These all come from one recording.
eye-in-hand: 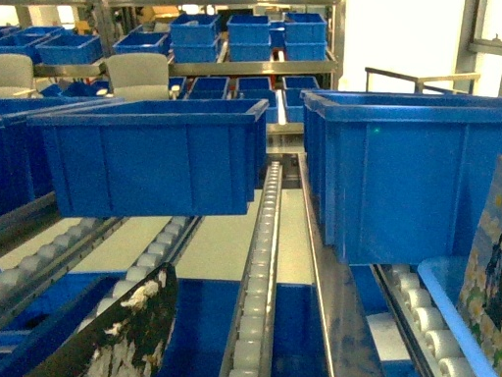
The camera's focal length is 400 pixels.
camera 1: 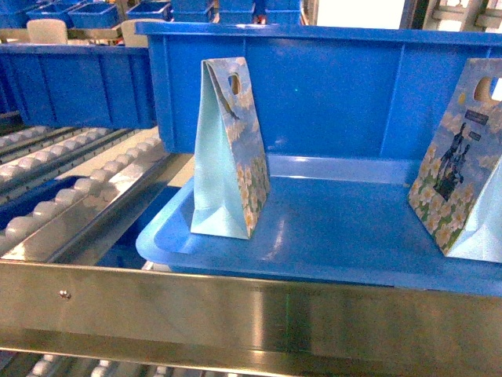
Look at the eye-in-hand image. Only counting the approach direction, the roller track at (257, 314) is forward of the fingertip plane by 7.9 in.
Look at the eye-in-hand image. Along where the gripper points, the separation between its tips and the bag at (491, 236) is 7.1 in.
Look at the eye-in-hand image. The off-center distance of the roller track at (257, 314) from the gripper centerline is 2.3 in to the left.
